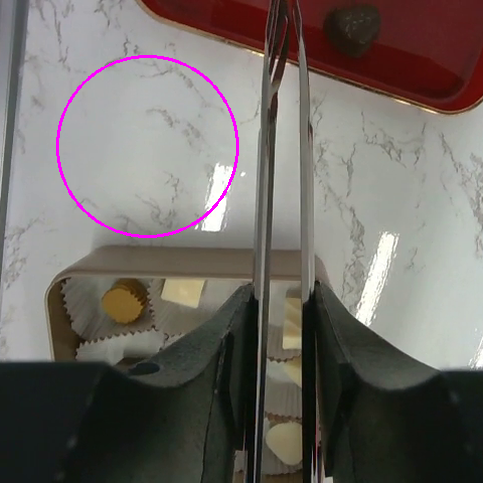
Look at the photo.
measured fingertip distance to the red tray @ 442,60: 0.211 m
